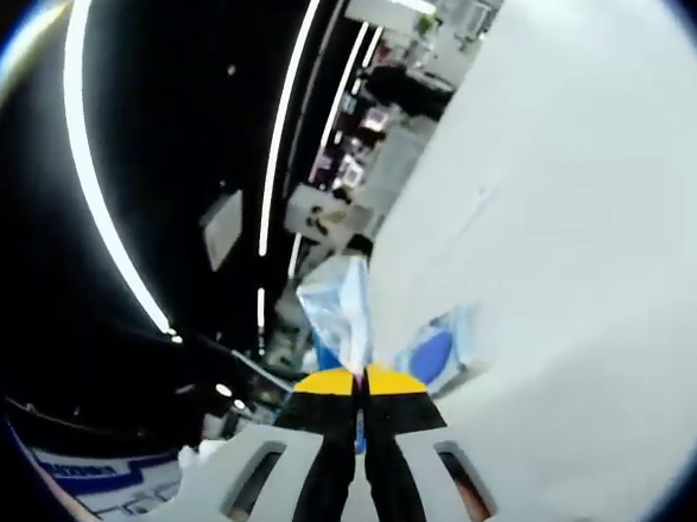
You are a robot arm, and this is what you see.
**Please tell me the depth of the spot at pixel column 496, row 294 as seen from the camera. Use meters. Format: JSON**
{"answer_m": 0.27}

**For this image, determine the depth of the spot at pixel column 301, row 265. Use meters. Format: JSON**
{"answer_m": 4.93}

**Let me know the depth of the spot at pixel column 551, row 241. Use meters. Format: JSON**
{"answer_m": 0.20}

